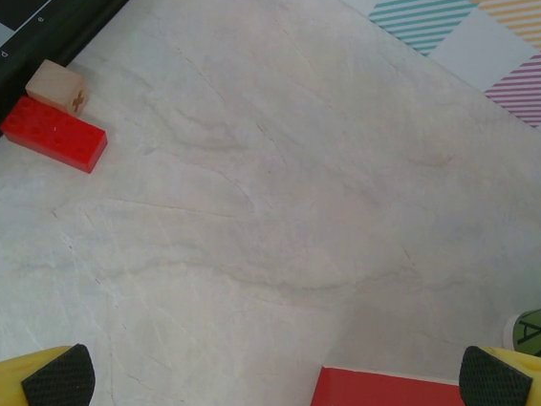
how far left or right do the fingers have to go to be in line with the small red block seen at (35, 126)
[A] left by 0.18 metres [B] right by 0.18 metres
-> A
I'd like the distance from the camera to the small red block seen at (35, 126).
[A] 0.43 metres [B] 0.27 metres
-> B
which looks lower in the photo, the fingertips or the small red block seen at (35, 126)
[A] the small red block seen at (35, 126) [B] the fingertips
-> B
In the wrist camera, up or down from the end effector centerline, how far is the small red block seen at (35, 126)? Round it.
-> up by 0.02 metres
